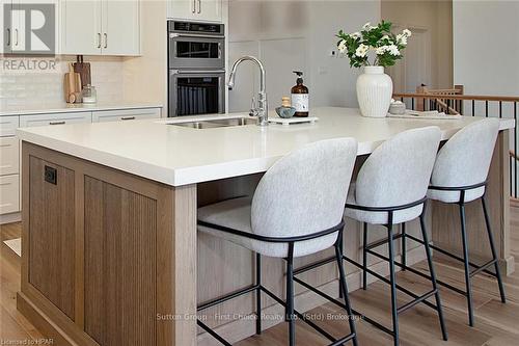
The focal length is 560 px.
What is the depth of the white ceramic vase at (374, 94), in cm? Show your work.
Edges: (374, 65), (374, 117)
Actual span ~ 32.0 cm
Span in pixels = 117 - 65 = 52 px
Depth = focal length * actual span / span in pixels = 560 * 32.0 / 52 = 344.6 cm
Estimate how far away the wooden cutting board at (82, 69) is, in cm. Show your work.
Edges: (77, 55), (89, 85)
Actual span ~ 30.3 cm
Span in pixels = sqrt((89 - 77)**2 + (85 - 55)**2) = 32 px
Depth = focal length * actual span / span in pixels = 560 * 30.3 / 32 = 530.2 cm
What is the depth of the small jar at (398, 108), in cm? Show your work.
Edges: (389, 108), (406, 108)
Actual span ~ 10.7 cm
Span in pixels = 406 - 389 = 17 px
Depth = focal length * actual span / span in pixels = 560 * 10.7 / 17 = 352.5 cm
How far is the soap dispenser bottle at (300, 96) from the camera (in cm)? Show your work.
Edges: (299, 70), (299, 117)
Actual span ~ 26.1 cm
Span in pixels = 117 - 70 = 47 px
Depth = focal length * actual span / span in pixels = 560 * 26.1 / 47 = 311.0 cm
